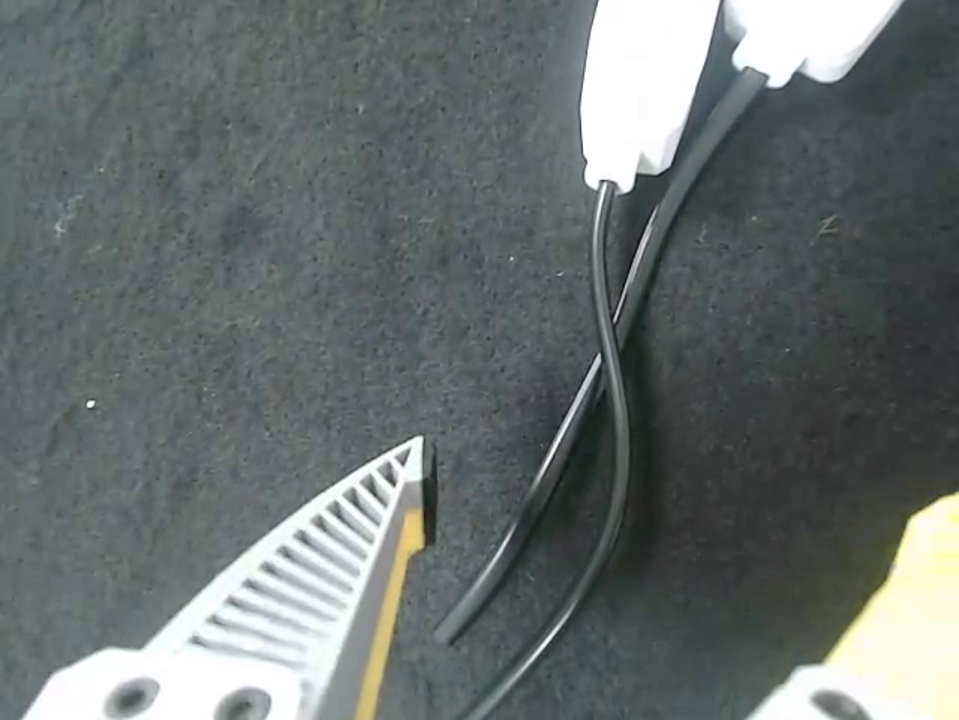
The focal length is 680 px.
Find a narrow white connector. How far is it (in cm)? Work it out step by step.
Pixel: (648, 44)
Edges: (582, 83), (691, 99)
Size in the image = √((691 - 582)² + (99 - 83)²) = 110 px
True size ≈ 2.1 cm
Distance = focal length × true size / size in the image = 680 × 2.1 / 110 = 13.0 cm
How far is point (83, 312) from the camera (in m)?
0.19
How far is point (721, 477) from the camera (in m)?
0.14
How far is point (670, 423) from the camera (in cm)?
14.2
